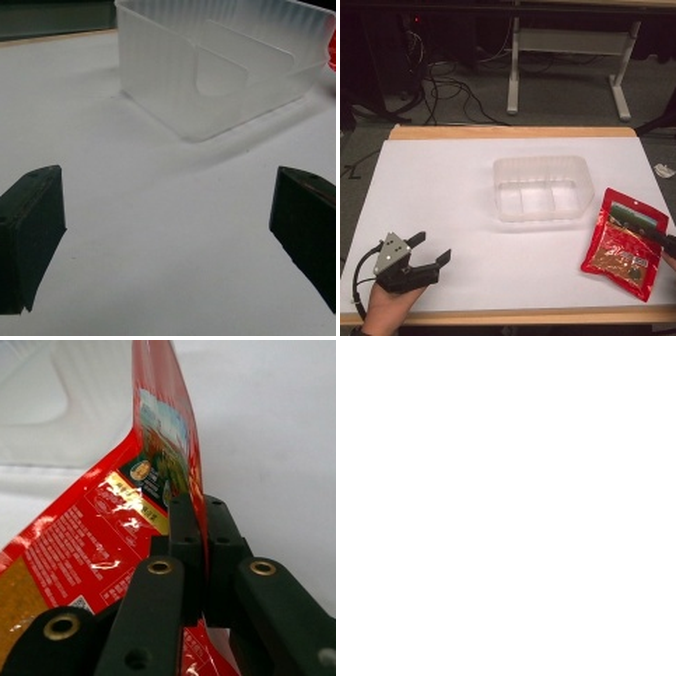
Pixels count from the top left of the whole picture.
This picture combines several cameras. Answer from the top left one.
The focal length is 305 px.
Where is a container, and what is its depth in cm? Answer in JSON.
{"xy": [220, 63], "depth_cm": 28.7}
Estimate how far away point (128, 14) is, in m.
0.27
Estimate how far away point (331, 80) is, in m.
0.44
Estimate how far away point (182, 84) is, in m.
0.25
